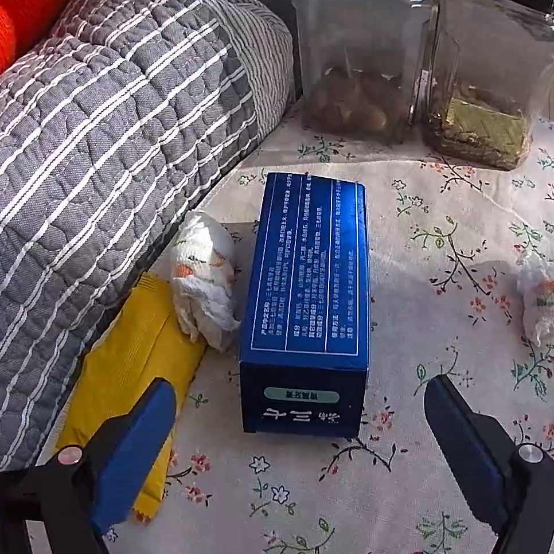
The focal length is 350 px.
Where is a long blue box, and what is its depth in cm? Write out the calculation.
Location: (305, 327)
Opposite edges: (247, 301), (369, 307)
Size in pixels = sqrt((369 - 247)**2 + (307 - 301)**2) = 122 px
True size ~ 5.4 cm
Depth = focal length * true size / size in pixels = 350 * 5.4 / 122 = 15.5 cm
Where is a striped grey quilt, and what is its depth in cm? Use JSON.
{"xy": [19, 237], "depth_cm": 13.0}
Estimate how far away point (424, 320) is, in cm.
19.1
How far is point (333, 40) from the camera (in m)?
0.20
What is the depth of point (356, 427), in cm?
14.9
